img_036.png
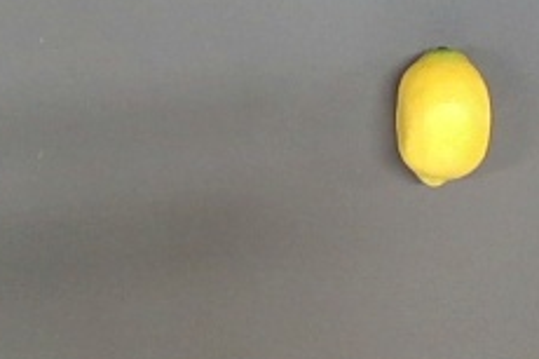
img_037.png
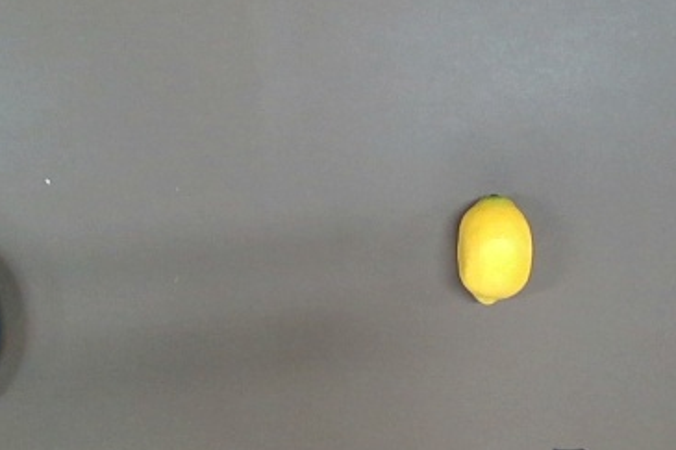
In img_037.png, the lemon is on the right.
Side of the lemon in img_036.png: right.
